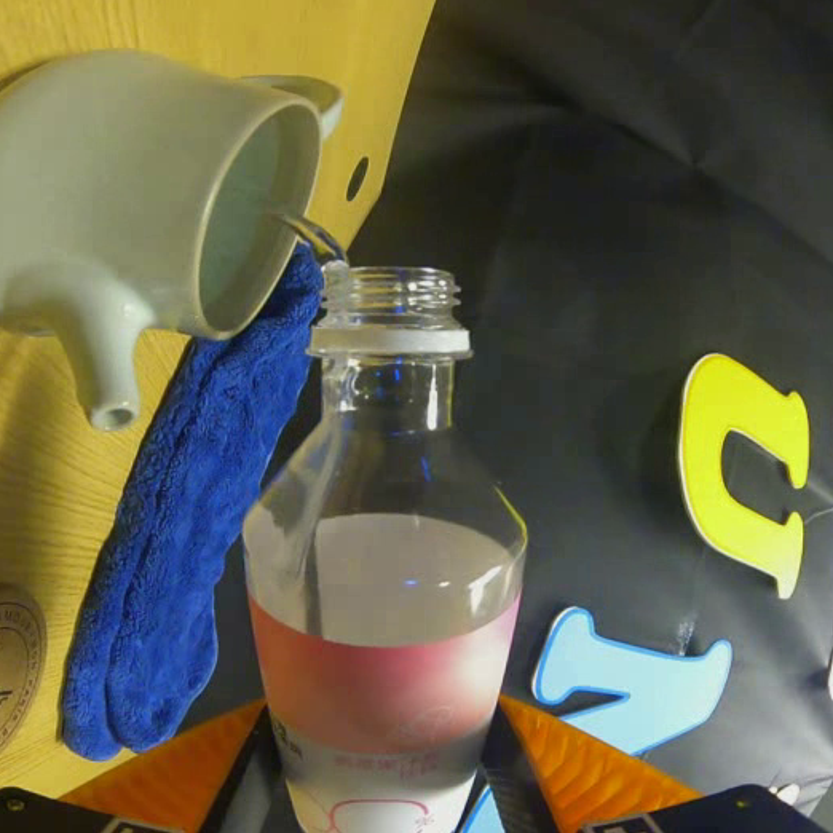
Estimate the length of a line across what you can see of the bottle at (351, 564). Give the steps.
Real size: about 5.1 cm
Edge pixels: (246, 564), (522, 564)
Apparent size = 522 - 246 = 276 px
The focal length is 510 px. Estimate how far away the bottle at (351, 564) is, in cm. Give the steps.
Distance from the camera = focal length * real size / apparent size = 510 * 5.1 / 276 = 9.4 cm
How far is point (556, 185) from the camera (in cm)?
63.6
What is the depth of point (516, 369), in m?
0.57
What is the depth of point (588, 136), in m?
0.67
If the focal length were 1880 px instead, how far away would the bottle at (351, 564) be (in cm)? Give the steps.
Distance from the camera = focal length * real size / apparent size = 1880 * 5.1 / 276 = 34.7 cm
